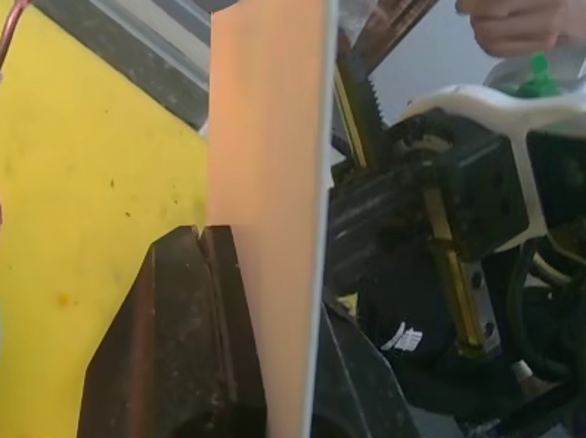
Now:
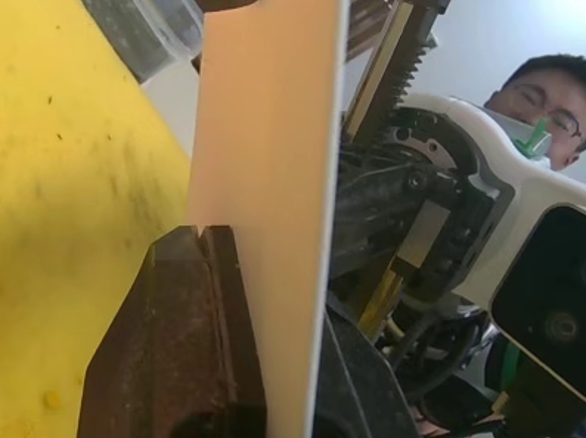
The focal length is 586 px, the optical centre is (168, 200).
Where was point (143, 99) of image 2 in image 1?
[203, 145]
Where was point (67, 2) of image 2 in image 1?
[111, 81]
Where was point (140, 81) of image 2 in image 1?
[197, 128]
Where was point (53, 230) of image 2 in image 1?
hidden
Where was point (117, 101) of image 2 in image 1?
[177, 156]
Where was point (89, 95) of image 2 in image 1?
[148, 163]
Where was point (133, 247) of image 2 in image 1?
hidden
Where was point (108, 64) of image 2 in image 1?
[162, 123]
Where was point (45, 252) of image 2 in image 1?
hidden
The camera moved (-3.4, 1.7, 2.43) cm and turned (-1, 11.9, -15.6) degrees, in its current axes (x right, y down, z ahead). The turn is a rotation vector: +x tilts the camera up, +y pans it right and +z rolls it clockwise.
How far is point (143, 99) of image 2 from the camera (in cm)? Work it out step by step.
Same point in image 1: (203, 145)
Lens distortion: small
With the camera's turn undone = (203, 145) rotated by (1, -11.9, 15.6) degrees = (97, 129)
Disparity in x = 97 - 143 = -46 px
Pixels from centre = 97 - 168 = -71 px
Depth = (focal length × move right - pixels from centre × move ahead) / disparity = (586 × (-3.4) - (-71) × 2.43) / (-46) = (-1992.4 - (-172.53)) / (-46) = -1819.87 / (-46) = 39.6 cm
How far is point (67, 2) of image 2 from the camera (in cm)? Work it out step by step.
Same point in image 1: (111, 81)
Lens distortion: small
With the camera's turn undone = (111, 81) rotated by (1, -11.9, 15.6) degrees = (23, 37)
Disparity in x = 23 - 67 = -44 px
Pixels from centre = 23 - 168 = -145 px
Depth = (focal length × move right - pixels from centre × move ahead) / disparity = (586 × (-3.4) - (-145) × 2.43) / (-44) = (-1992.4 - (-352.35)) / (-44) = -1640.05 / (-44) = 37.3 cm
